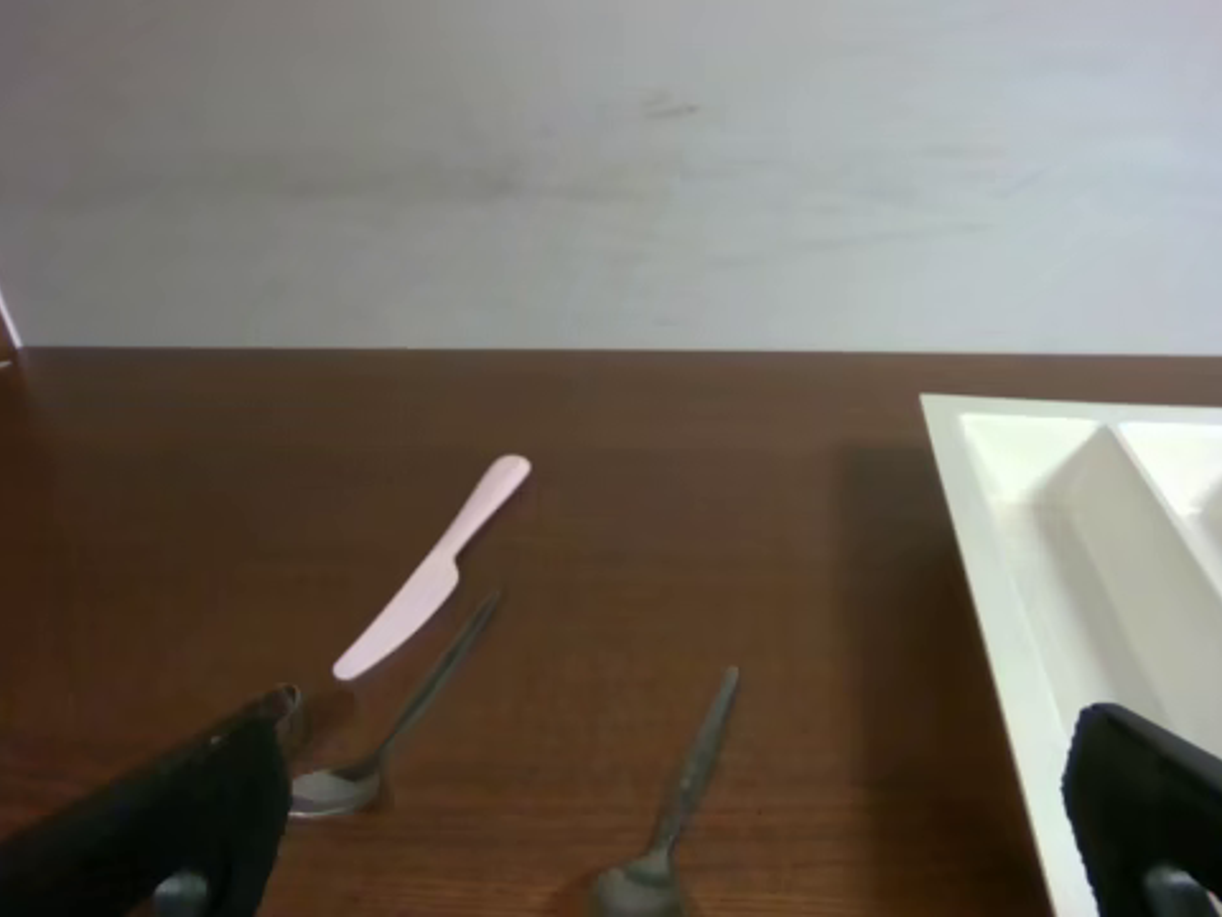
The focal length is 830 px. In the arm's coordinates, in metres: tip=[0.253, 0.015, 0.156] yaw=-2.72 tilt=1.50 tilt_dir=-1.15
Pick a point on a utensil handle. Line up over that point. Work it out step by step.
Utensil handle: at (507, 472)
Where the gripper would land: below the image
Offset right in the image ≈ -0.097 m
Offset up in the image ≈ 0.328 m
Image right, in the arm's axes = (cos(yaw), sin(yaw)) = (cos(-2.72), sin(-2.72)) = (-0.912, -0.409)
Image up, in the arm's axes = (-sin(yaw), cos(yaw)) = (0.409, -0.912)
Move = offset right × image right + offset up × image up = -0.097 × (-0.912, -0.409) + 0.328 × (0.409, -0.912) = (0.223, -0.259) m
Goal = tip + move = (0.253, 0.015) + (0.223, -0.259) = (0.476, -0.244) m
Length of the move = √(0.223² + (-0.259)²) = 0.342 m
Lined up before moving (within 0.02 m)? 0.342 ≥ 0.02, so no
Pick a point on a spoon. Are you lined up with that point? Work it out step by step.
Spoon: at (647, 869)
Where the gripper would land: below the image
Offset right in the image ≈ -0.011 m
Offset up in the image ≈ 0.095 m
Image right, in the arm's axes = (cos(yaw), sin(yaw)) = (cos(-2.72), sin(-2.72)) = (-0.912, -0.409)
Image up, in the arm's axes = (-sin(yaw), cos(yaw)) = (0.409, -0.912)
Move = offset right × image right + offset up × image up = -0.011 × (-0.912, -0.409) + 0.095 × (0.409, -0.912) = (0.049, -0.082) m
Goal = tip + move = (0.253, 0.015) + (0.049, -0.082) = (0.302, -0.067) m
Length of the move = √(0.049² + (-0.082)²) = 0.096 m
Lined up (within 0.02 m)? 0.096 ≥ 0.02, so no
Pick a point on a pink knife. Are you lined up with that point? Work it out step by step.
Pink knife: at (434, 582)
Where the gripper would land: below the image
Offset right in the image ≈ -0.114 m
Offset up in the image ≈ 0.236 m
Image right, in the arm's axes = (cos(yaw), sin(yaw)) = (cos(-2.72), sin(-2.72)) = (-0.912, -0.409)
Image up, in the arm's axes = (-sin(yaw), cos(yaw)) = (0.409, -0.912)
Move = offset right × image right + offset up × image up = -0.114 × (-0.912, -0.409) + 0.236 × (0.409, -0.912) = (0.200, -0.169) m
Goal = tip + move = (0.253, 0.015) + (0.200, -0.169) = (0.453, -0.154) m
Length of the move = √(0.200² + (-0.169)²) = 0.262 m
Lined up (within 0.02 m)? 0.262 ≥ 0.02, so no
